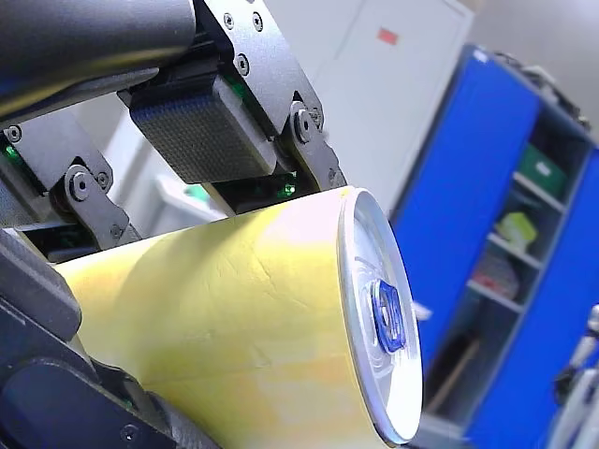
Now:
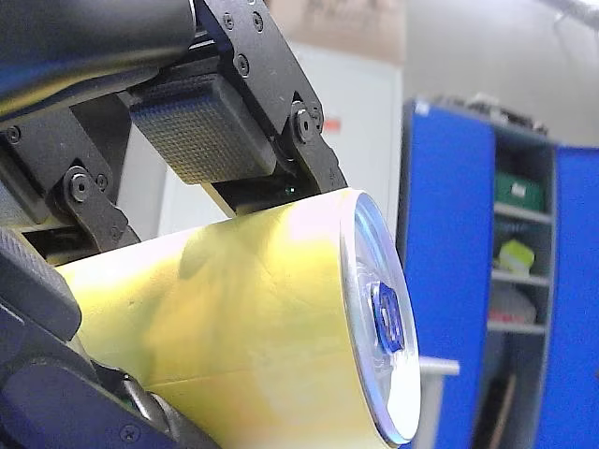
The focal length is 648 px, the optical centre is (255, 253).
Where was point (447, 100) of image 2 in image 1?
[506, 59]
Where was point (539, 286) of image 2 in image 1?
[530, 267]
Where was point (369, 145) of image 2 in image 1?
[418, 70]
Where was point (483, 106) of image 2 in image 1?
[538, 78]
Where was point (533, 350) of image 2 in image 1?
[504, 323]
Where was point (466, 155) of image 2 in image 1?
[506, 117]
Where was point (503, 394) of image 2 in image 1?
[460, 353]
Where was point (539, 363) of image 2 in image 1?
[504, 339]
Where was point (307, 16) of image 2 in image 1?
out of view
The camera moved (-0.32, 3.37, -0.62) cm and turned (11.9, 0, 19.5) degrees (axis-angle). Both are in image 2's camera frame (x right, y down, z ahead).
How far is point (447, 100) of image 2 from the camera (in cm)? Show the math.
Same point in image 1: (506, 59)
Lens distortion: too large to triangulate
Estimated depth ≈ 299.8 cm
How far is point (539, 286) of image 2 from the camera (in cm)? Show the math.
Same point in image 1: (530, 267)
Lens distortion: too large to triangulate
Estimated depth ≈ 295.9 cm
